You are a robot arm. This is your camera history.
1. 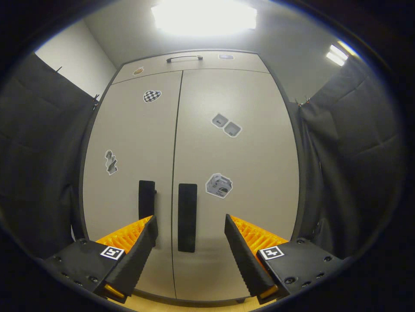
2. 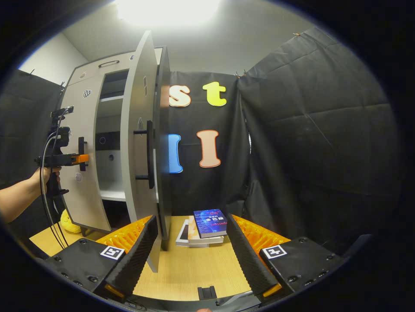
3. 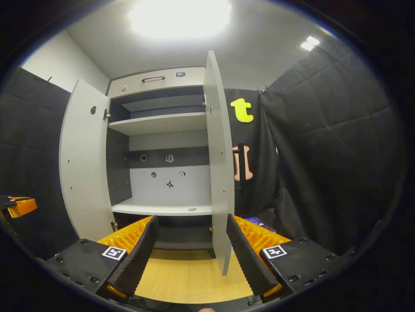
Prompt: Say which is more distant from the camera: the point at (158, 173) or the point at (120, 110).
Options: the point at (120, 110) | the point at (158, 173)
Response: the point at (158, 173)

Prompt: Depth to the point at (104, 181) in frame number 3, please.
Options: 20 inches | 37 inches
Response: 20 inches

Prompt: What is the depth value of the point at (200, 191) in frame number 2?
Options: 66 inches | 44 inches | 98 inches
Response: 44 inches

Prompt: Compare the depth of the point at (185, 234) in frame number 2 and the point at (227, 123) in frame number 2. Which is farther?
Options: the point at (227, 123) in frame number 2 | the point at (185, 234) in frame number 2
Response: the point at (227, 123) in frame number 2

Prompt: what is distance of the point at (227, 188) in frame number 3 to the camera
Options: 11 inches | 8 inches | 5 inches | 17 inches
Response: 11 inches

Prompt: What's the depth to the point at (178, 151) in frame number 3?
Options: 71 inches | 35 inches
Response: 35 inches

